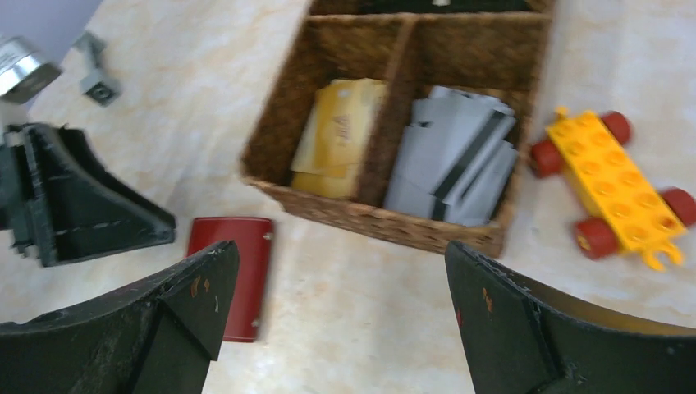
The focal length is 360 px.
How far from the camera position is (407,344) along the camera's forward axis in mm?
256

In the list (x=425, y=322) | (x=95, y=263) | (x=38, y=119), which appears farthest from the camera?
(x=38, y=119)

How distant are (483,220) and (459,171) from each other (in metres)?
0.041

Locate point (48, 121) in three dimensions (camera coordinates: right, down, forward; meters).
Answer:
(-0.449, -0.116, 0.525)

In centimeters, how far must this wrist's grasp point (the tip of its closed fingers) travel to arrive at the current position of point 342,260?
14.9

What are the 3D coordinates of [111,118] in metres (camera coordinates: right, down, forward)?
(-0.320, -0.109, 0.475)

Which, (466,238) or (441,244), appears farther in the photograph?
(441,244)

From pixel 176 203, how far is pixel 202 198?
3.5cm

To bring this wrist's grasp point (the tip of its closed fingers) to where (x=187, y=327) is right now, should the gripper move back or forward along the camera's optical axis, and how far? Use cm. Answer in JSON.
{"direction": "back", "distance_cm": 4.7}

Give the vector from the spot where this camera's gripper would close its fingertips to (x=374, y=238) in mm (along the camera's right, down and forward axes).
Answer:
(25, 11, 137)

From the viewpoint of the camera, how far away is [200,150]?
0.396m

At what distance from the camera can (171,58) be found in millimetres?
479

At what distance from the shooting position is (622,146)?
0.252 m

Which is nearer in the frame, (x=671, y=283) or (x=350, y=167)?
(x=671, y=283)

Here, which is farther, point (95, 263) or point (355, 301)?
point (95, 263)

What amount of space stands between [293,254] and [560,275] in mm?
206

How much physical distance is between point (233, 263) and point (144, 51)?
50.4 cm

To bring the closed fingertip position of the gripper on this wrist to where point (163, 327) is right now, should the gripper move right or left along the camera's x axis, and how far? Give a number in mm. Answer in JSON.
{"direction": "left", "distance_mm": 43}

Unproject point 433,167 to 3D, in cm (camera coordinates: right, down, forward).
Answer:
(6.7, -2.6, 27.9)

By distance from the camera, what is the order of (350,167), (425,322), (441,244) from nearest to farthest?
(441,244) < (425,322) < (350,167)

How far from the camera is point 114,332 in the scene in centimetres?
7.0

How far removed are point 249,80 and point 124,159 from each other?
185mm

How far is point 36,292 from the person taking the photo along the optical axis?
15.85 inches

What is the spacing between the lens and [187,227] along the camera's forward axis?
1.189 feet

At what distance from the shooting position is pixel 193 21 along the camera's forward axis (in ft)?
1.620

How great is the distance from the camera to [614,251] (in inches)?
8.71

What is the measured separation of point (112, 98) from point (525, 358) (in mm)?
575
